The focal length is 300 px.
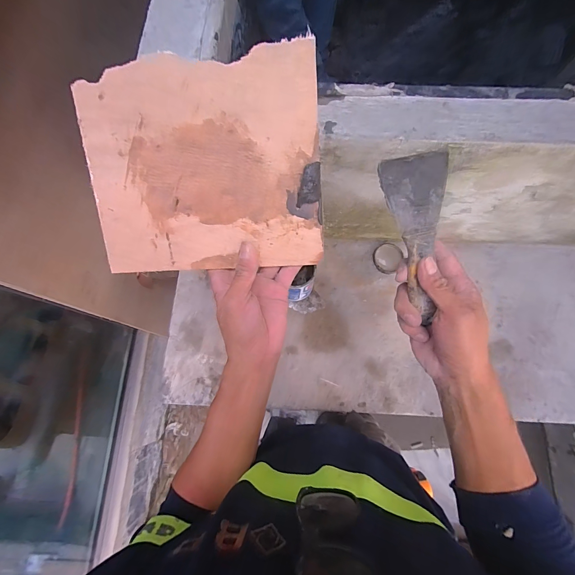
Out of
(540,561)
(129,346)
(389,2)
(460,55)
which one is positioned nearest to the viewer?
(540,561)

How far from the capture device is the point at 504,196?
2.200ft

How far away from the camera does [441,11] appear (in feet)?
5.03

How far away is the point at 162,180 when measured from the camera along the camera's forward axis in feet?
1.03

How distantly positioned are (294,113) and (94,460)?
71.32 inches

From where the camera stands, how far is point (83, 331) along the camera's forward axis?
1.55 metres

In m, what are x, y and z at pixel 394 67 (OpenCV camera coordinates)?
(0.612, -1.251, 1.736)

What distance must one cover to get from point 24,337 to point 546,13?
261.6 centimetres

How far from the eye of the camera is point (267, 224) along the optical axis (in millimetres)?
332

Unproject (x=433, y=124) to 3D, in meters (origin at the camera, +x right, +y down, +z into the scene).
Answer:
(0.255, -0.286, 0.535)

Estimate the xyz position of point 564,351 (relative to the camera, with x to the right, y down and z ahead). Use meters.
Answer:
(0.740, 0.172, 0.815)

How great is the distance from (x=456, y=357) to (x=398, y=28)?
194.4 centimetres

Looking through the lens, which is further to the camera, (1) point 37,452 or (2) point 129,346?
(1) point 37,452

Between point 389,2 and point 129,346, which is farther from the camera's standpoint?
point 389,2

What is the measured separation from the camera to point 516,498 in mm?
292

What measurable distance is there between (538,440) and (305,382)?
140.7 cm

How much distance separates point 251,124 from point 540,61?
1897 millimetres

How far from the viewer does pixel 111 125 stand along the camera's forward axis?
30.1 cm

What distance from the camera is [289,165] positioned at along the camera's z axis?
0.32m

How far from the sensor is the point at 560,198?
662mm

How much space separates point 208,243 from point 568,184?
0.74m

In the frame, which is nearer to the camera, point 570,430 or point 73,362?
point 570,430

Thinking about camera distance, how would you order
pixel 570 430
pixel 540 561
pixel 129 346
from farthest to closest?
pixel 570 430
pixel 129 346
pixel 540 561
